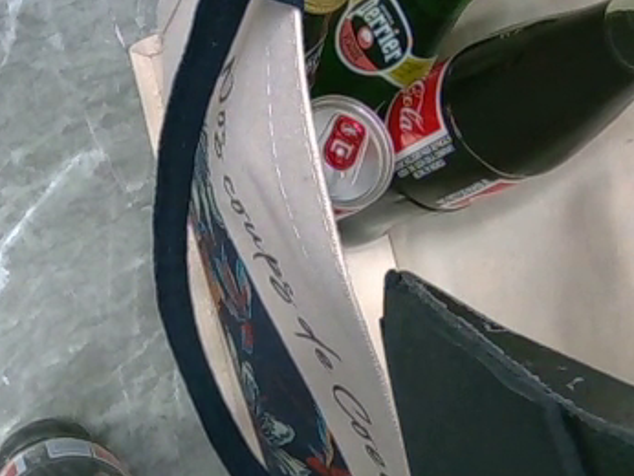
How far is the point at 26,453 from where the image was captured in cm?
25.6

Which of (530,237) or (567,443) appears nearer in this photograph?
(567,443)

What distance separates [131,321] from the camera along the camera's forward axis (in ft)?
1.31

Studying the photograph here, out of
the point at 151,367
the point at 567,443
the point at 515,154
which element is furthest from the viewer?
the point at 151,367

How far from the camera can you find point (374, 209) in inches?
14.60

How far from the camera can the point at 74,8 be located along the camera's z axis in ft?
1.36

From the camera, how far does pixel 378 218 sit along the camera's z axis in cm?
38.2

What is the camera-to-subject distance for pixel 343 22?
1.182 ft

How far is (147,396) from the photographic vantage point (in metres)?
0.40

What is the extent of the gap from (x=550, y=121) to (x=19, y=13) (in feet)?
1.00

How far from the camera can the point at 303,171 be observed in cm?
18.4

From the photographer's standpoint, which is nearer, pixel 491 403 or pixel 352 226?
pixel 491 403

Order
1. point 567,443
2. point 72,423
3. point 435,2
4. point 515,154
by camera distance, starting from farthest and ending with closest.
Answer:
point 72,423 > point 435,2 > point 515,154 > point 567,443

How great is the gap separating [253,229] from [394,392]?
95mm

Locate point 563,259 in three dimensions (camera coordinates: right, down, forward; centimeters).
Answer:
(11.6, 1.0, 36.5)

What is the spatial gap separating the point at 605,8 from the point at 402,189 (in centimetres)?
12.2

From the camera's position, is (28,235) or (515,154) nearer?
(515,154)

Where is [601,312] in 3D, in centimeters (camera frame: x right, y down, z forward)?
(12.6, 3.3, 34.4)

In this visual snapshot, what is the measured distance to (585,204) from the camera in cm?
35.1

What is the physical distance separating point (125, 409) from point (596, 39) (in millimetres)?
291

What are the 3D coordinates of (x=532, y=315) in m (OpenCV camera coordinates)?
(0.107, 0.039, 0.383)

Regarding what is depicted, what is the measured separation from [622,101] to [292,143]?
13.0cm

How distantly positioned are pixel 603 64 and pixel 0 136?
30.6 centimetres
